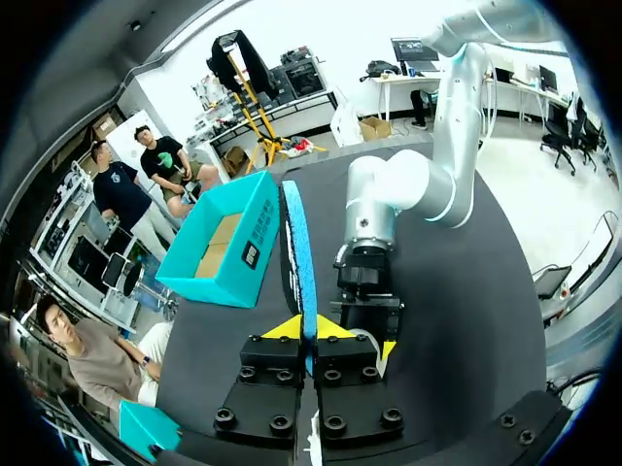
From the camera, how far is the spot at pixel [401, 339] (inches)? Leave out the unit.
12.1
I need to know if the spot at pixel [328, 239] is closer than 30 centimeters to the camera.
no
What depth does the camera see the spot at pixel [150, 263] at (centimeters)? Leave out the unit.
182.8
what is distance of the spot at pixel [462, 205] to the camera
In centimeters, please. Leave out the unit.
28.3
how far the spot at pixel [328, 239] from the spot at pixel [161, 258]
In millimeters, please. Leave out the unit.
2189
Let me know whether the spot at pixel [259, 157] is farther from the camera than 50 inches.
yes
